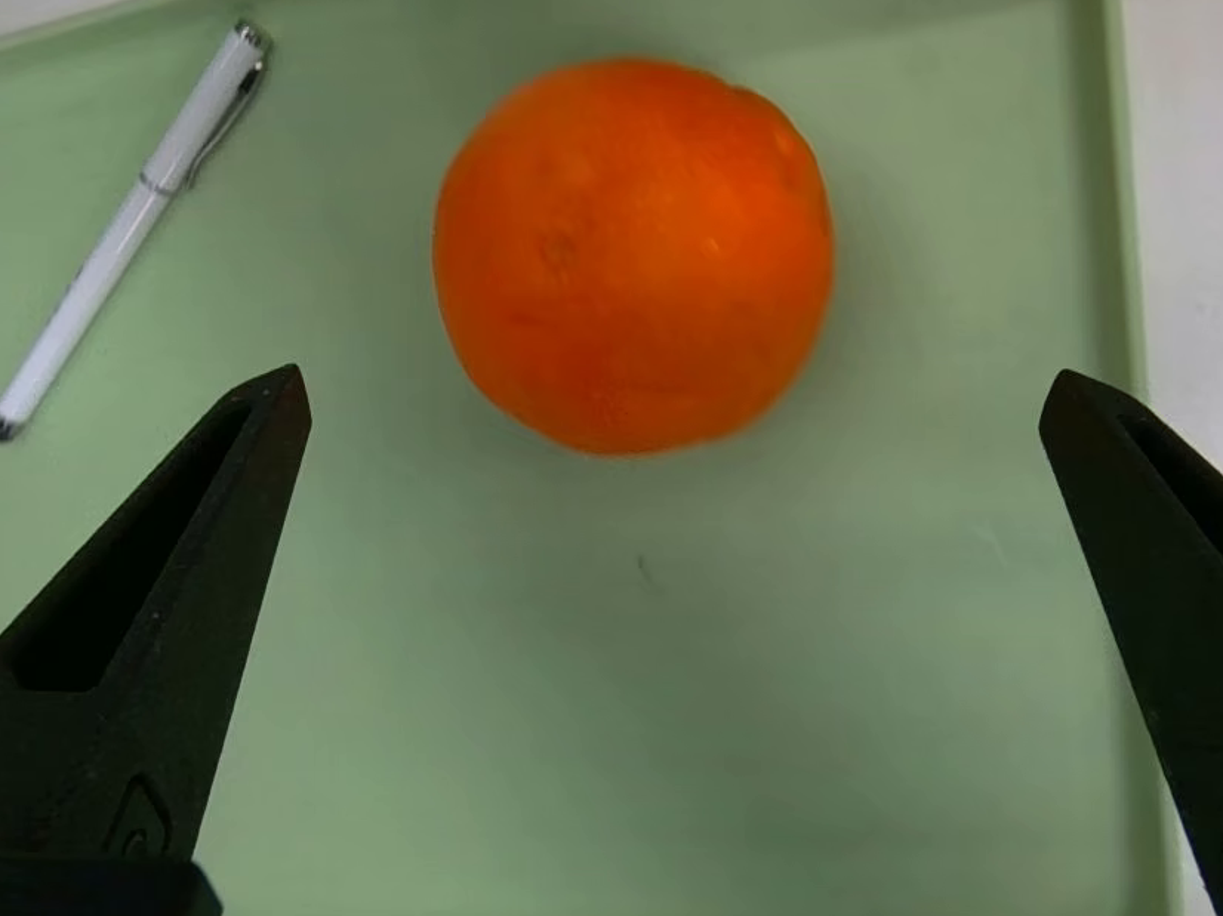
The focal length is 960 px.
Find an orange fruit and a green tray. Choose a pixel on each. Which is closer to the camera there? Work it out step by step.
Orange fruit: pixel (630, 206), depth ≈ 14.9 cm
Green tray: pixel (689, 699), depth ≈ 23.6 cm
Depths: 14.9 < 23.6
Answer: orange fruit
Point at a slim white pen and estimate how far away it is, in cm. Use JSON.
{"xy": [228, 85], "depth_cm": 23.4}
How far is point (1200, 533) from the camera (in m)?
0.09
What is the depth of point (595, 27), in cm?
21.8
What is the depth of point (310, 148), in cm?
24.0
